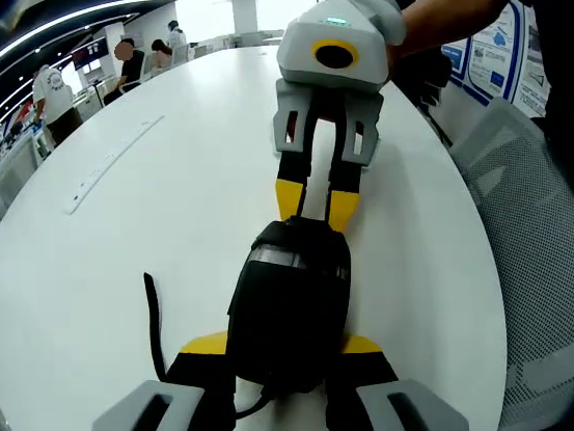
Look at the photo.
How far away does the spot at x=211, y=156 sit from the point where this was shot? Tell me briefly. That's 27.7 centimeters.
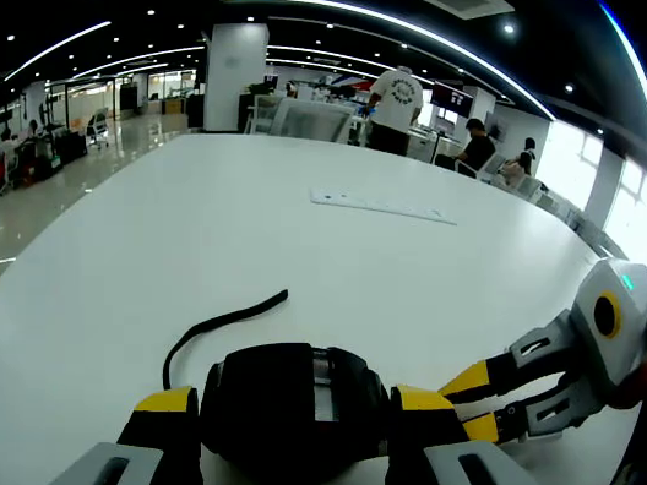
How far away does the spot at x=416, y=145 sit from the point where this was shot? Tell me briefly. That's 340.8 centimeters.
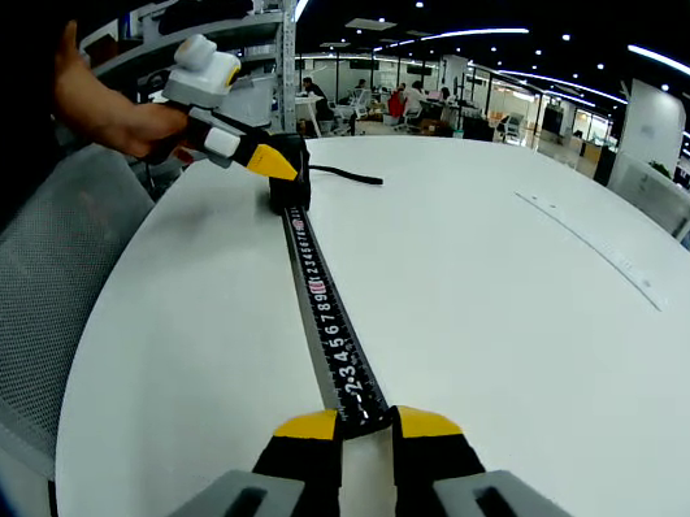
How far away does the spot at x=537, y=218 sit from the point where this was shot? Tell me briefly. That's 31.4 centimeters.
